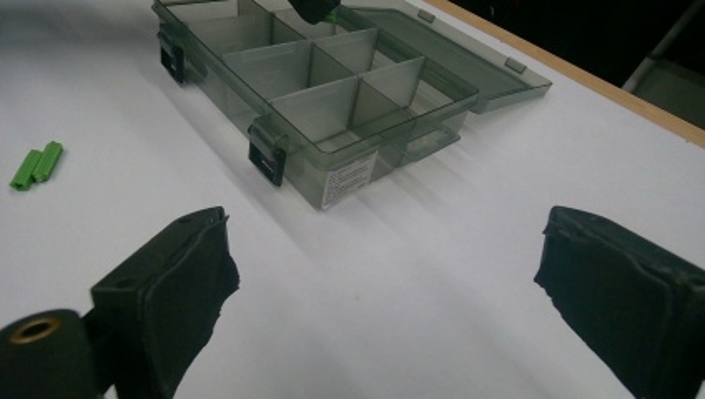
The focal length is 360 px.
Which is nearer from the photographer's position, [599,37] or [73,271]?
[73,271]

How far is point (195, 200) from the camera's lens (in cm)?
18.9

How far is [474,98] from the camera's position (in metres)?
0.231

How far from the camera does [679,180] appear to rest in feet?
0.917

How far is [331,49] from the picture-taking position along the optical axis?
0.256 meters

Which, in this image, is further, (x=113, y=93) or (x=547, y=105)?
(x=547, y=105)

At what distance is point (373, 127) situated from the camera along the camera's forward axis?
0.226 m

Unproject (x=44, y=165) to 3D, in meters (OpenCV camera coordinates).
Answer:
(-0.156, -0.017, 0.182)

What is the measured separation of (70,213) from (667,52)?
1.756 m

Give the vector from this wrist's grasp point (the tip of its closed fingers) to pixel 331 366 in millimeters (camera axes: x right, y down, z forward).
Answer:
(-17, 61, 33)

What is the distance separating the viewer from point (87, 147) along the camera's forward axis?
7.87 inches

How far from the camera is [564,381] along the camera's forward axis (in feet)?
0.516

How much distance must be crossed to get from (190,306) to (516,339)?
15.2 cm

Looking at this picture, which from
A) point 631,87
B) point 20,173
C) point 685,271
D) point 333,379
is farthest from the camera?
point 631,87

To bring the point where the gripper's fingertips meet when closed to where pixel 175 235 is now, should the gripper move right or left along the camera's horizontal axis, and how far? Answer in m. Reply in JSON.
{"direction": "left", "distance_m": 0.045}

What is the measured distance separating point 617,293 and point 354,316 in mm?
110

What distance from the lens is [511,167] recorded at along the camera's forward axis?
0.255m

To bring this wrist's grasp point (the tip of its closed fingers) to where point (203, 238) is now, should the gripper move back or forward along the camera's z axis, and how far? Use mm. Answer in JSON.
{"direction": "back", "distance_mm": 37}

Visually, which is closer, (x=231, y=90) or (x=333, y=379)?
(x=333, y=379)

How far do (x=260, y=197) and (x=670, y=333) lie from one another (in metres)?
0.174

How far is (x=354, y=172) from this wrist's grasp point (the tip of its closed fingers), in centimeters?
8.0

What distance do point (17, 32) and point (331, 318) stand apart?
0.307 metres

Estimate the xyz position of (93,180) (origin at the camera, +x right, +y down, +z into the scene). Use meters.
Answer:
(-0.134, -0.010, 0.186)

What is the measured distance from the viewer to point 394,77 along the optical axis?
244 millimetres

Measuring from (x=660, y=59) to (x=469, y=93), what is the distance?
1.555m

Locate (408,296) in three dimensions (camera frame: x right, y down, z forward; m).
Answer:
(0.027, 0.046, 0.172)

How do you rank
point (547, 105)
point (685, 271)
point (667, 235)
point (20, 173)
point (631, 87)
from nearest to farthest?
1. point (685, 271)
2. point (20, 173)
3. point (667, 235)
4. point (547, 105)
5. point (631, 87)
